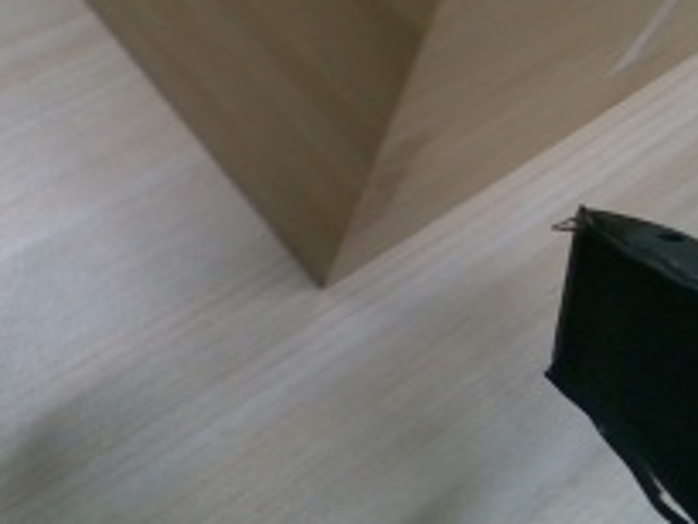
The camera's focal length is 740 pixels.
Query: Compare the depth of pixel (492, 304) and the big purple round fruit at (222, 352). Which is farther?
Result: This image doesn't seem to have a big purple round fruit in it.
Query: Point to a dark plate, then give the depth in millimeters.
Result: I can't spot any dark plate.
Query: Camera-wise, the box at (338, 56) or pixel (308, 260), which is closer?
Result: The box at (338, 56).
